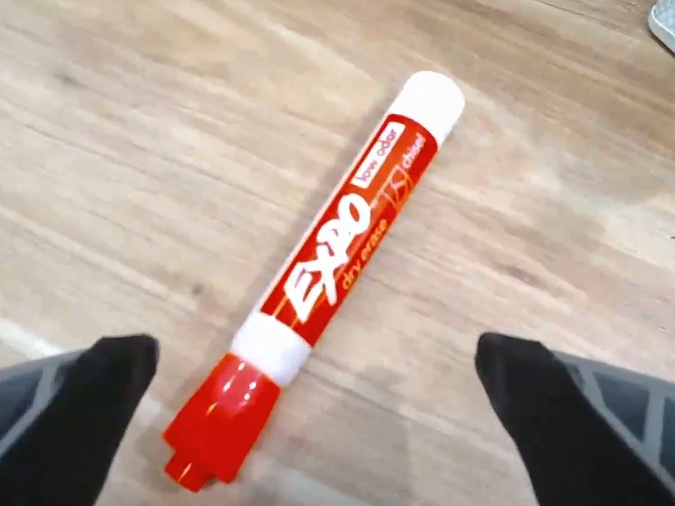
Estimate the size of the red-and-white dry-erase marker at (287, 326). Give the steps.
Real size ≈ 12.2 cm
Edges: (179, 483), (455, 84)
Size in the image = sqrt((455 - 179)^2 + (483 - 84)^2) = 485 px
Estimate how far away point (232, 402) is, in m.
0.126
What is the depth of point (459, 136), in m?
0.176
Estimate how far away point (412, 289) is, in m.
0.153
